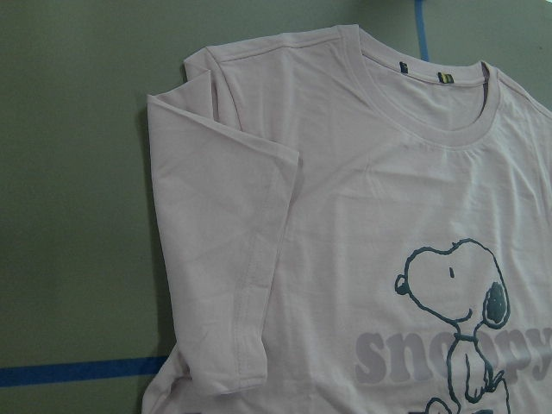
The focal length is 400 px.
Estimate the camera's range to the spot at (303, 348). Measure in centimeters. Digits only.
27.8
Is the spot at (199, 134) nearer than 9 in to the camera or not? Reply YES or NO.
NO
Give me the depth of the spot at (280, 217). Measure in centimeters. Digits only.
29.8
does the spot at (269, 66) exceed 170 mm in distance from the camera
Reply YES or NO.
YES
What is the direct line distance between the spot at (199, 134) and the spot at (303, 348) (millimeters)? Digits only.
169
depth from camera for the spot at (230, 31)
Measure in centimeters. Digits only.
32.7
